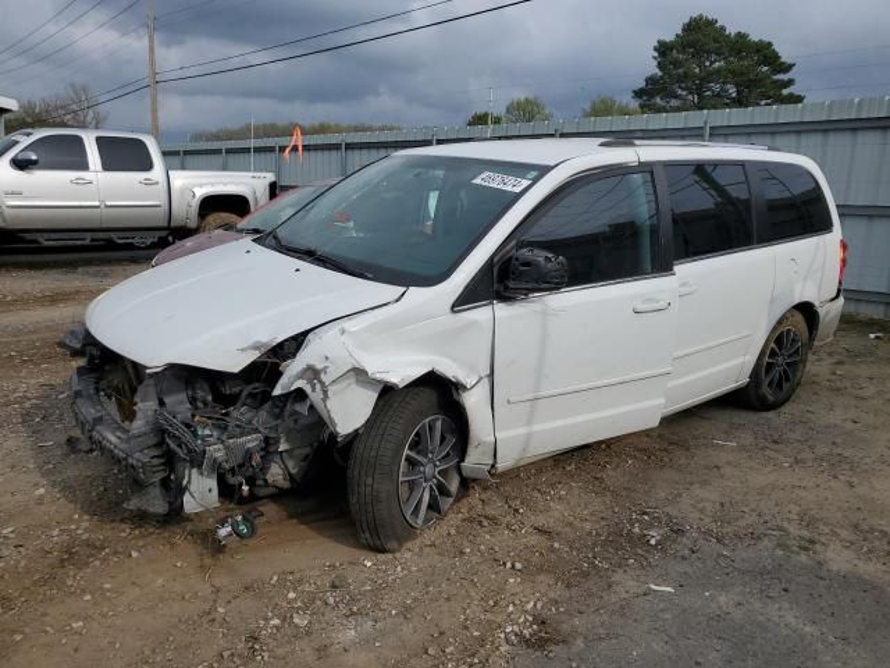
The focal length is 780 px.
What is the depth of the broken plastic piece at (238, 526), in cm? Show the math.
Opposite edges: (215, 527), (262, 515)
Real size ≈ 22.2 cm
Size in the image = √((262 − 215)² + (527 − 515)²) = 49 px
Distance from the camera = focal length × real size / size in the image = 780 × 22.2 / 49 = 353.4 cm
